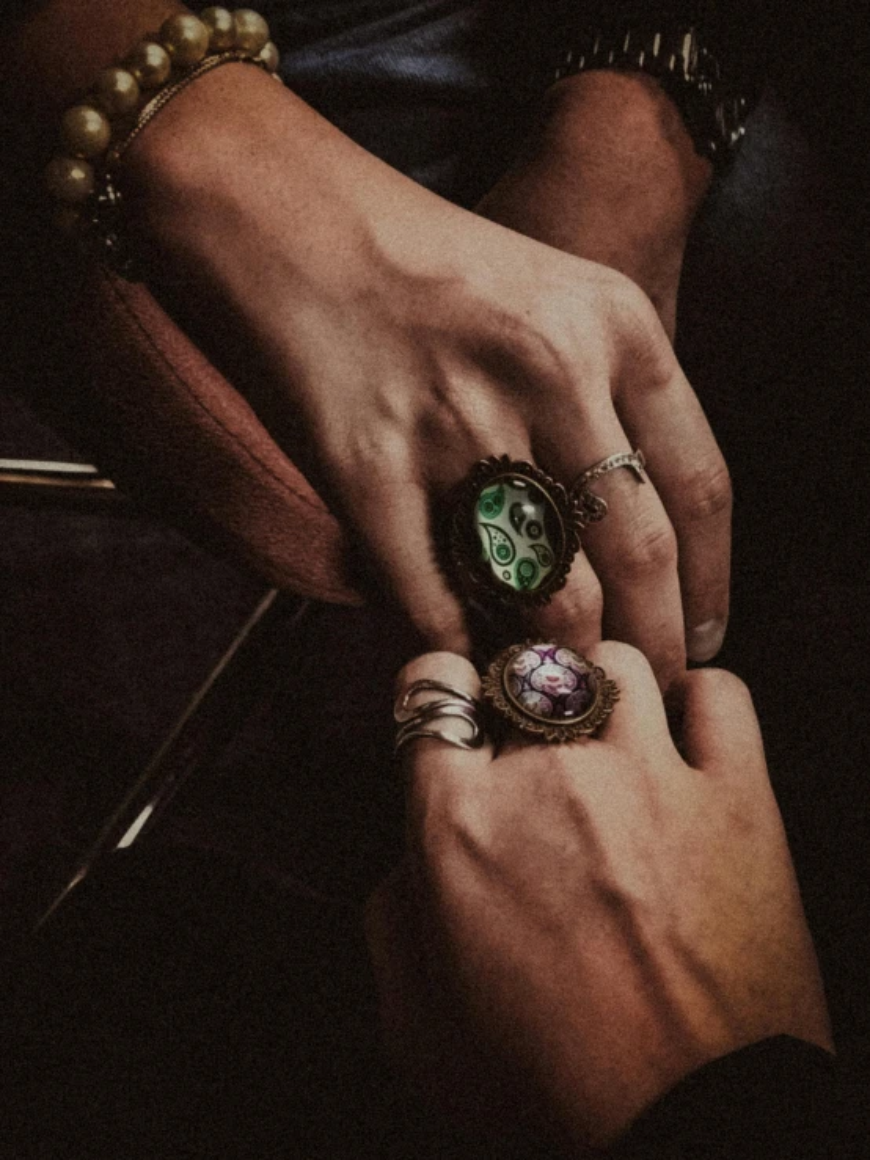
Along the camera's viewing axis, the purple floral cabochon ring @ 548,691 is 26.4 centimetres out.
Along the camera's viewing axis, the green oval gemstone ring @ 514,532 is 26.9 centimetres out.
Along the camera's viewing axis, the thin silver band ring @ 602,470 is 27.1 centimetres out.
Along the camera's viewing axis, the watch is 34.0 centimetres out.
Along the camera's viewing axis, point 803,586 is 40.2 centimetres out.
